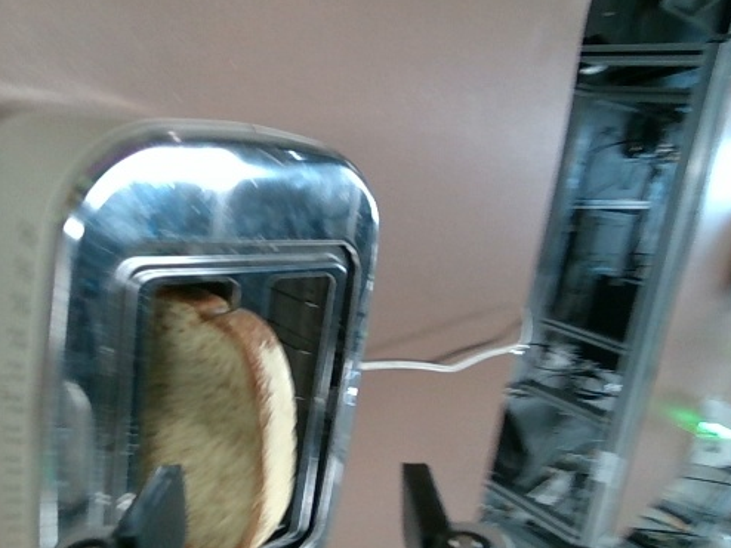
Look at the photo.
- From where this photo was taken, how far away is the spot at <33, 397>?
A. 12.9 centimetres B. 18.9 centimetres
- B
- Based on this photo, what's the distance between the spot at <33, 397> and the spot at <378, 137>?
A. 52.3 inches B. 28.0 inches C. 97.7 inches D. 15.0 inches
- D
